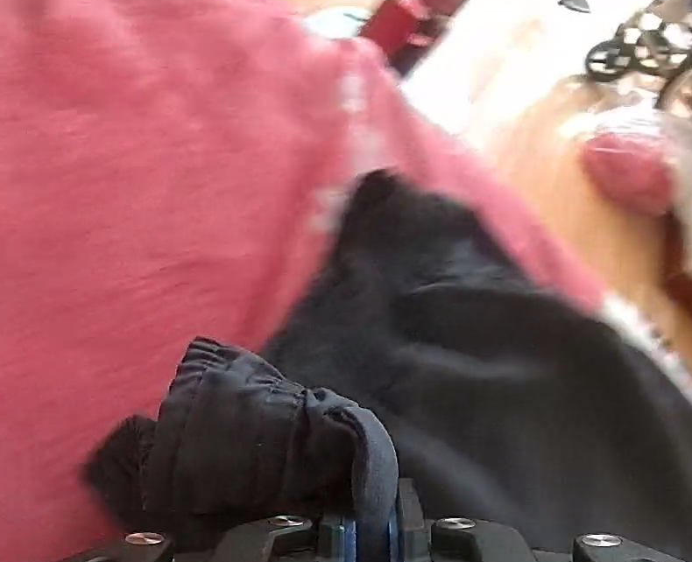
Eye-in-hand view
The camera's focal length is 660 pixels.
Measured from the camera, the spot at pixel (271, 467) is 14.0cm away.
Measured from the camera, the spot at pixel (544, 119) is 144.7cm away.
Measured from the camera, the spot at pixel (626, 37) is 158.5cm away.
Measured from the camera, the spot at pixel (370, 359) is 24.9cm away.
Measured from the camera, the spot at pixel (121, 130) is 26.5cm away.
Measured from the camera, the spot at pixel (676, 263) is 135.7cm away.
